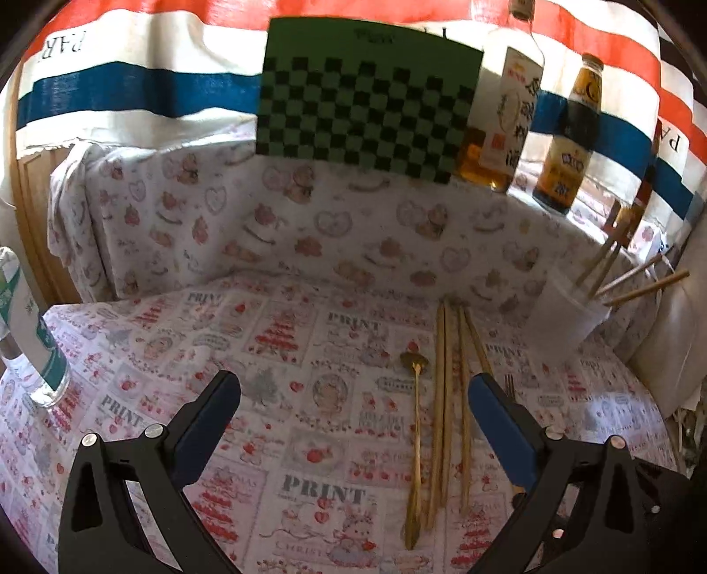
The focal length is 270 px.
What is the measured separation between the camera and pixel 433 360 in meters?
0.249

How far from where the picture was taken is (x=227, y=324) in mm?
241

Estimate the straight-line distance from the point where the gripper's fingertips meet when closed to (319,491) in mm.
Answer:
95

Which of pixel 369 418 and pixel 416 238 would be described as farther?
pixel 416 238

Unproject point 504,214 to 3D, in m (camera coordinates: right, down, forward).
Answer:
(0.160, -0.085, 0.244)

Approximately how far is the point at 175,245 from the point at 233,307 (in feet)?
0.435

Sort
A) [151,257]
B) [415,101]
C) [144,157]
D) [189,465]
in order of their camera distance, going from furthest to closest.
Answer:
[151,257] → [144,157] → [415,101] → [189,465]

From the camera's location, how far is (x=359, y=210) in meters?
0.251

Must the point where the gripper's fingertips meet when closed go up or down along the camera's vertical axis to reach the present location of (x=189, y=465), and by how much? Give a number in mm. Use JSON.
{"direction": "down", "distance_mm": 18}

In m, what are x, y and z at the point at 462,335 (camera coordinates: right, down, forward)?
(0.122, 0.044, 0.280)

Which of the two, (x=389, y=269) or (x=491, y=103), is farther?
(x=389, y=269)

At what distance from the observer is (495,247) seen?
0.268 metres

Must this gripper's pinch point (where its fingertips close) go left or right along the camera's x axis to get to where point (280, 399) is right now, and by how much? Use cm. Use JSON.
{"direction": "left", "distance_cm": 5.4}

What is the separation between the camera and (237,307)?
261 mm

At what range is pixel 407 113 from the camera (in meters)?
0.177

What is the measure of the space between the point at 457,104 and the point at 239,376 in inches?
11.11

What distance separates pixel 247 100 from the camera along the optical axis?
23.1 centimetres

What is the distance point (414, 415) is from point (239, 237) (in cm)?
24.7

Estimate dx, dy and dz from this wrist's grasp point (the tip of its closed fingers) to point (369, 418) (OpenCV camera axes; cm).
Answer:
(1.4, 5.9, 6.2)

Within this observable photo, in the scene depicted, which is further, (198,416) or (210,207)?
(210,207)

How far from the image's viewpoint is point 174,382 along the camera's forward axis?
18.2 centimetres

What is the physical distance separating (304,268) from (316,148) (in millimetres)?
139

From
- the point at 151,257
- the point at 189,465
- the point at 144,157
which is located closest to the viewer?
the point at 189,465

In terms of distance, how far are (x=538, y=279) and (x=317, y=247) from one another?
0.904 feet

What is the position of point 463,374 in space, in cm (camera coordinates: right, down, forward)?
(10.6, 7.5, 23.4)

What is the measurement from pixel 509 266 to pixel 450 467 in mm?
231

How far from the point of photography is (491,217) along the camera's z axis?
9.73 inches
